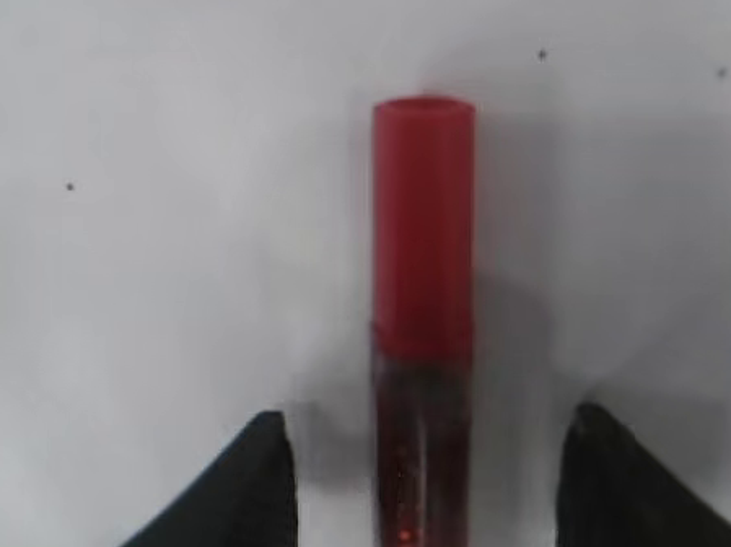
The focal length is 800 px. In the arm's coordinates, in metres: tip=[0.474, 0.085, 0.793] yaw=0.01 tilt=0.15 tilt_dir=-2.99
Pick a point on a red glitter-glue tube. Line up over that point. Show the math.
Red glitter-glue tube: at (424, 393)
Going straight down, the gripper lands at: (422, 431)
Error right in the picture ≈ 0.001 m
Error up in the picture ≈ 0.015 m
Picture right, in the arm's axes = (cos(yaw), sin(yaw)) = (cos(0.01), sin(0.01)) = (1.000, 0.010)
Picture up, in the arm's axes = (-sin(yaw), cos(yaw)) = (-0.010, 1.000)
Move = error right × picture right + error up × picture up = 0.001 × (1.000, 0.010) + 0.015 × (-0.010, 1.000) = (0.001, 0.015) m
New position = tip + move = (0.474, 0.085) + (0.001, 0.015) = (0.475, 0.100) m
Length of the move = √(0.001² + 0.015²) = 0.015 m
Lined up to begin with (within 0.02 m)? 0.015 < 0.02, so yes
